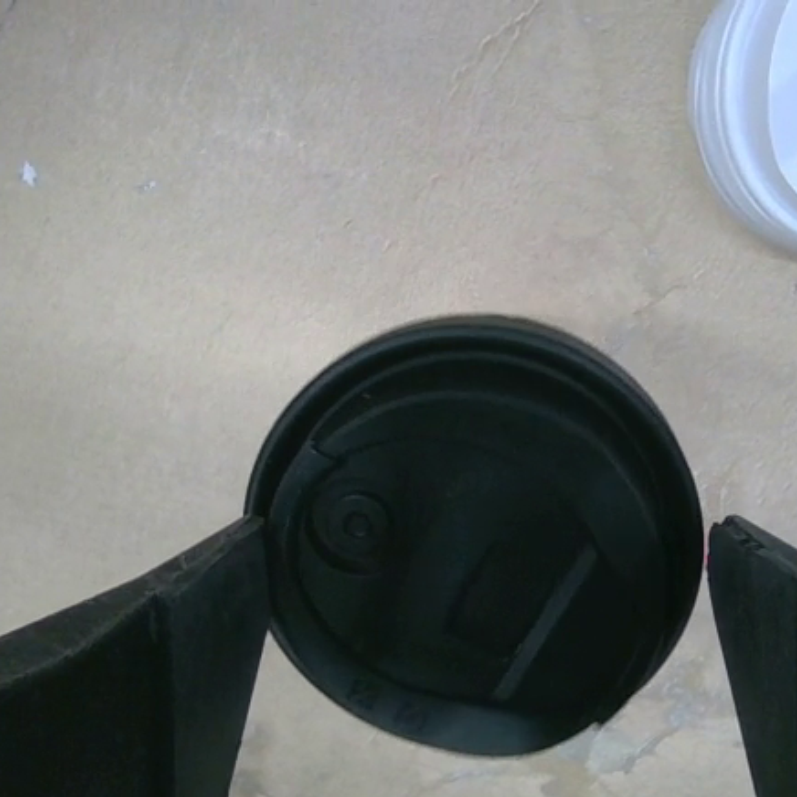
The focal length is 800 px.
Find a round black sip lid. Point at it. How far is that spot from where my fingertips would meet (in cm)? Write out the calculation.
Where the fingertips would meet: at (490, 533), depth ≈ 15.0 cm
Round black sip lid: at (476, 531), depth ≈ 13.6 cm
Forward = object depth − fingertip depth = 13.6 − 15.0 = -1.4 cm
Right of the fingertips ≈ -0.2 cm
Down from the fingertips ≈ -0.2 cm
Distance = √(forward² + right² + down²) = √((-1.4)² + (-0.2)² + (-0.2)²) = 1.4 cm
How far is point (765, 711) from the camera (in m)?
0.119
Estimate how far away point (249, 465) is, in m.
0.268
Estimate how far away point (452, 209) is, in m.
0.240
